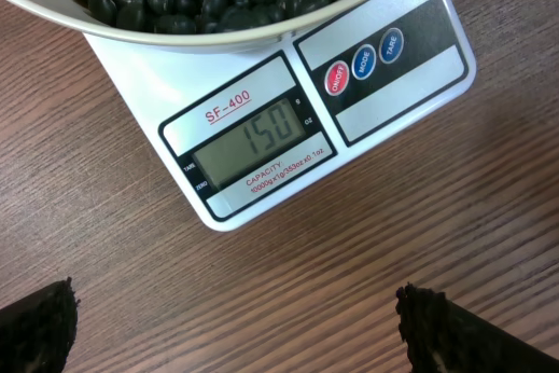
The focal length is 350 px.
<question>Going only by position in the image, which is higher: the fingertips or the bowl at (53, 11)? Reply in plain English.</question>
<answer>In the image, the bowl at (53, 11) appears higher than the fingertips.</answer>
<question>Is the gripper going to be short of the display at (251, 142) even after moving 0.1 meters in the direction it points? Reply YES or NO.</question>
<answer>NO</answer>
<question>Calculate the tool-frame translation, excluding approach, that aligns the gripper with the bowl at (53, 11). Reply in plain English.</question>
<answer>For a straight-on approach to the bowl, shift the end effector 0.042 meters left and 0.072 meters up.</answer>
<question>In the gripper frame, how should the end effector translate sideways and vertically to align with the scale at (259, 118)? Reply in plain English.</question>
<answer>To line the gripper up with the scale at (259, 118) in its own frame, it should move 0.006 meters right and 0.026 meters up.</answer>
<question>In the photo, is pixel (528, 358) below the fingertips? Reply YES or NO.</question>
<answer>YES.</answer>
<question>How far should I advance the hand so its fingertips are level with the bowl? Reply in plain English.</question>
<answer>Ignoring sideways offset, the bowl is ahead of the fingertips along the approach axis by 0.014 meters.</answer>
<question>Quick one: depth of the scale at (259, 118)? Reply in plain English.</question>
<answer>The z-distance from the camera to the scale is 0.163 meters.</answer>
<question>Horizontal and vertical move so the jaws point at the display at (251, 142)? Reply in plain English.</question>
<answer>To face the display at (251, 142) head-on, the hand should translate 0.003 meters right and 0.015 meters up.</answer>
